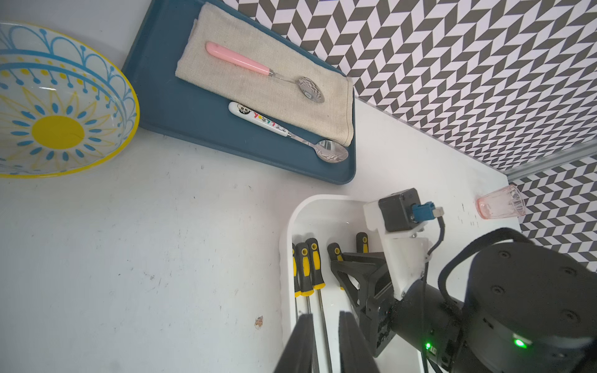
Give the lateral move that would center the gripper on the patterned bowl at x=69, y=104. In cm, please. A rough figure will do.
left: 25

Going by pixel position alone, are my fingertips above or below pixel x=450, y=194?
below

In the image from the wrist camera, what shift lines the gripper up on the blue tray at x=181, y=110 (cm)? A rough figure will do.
left: 17, then up: 6

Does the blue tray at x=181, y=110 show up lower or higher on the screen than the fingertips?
higher

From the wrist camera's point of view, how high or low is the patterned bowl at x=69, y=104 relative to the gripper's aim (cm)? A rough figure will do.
up: 7

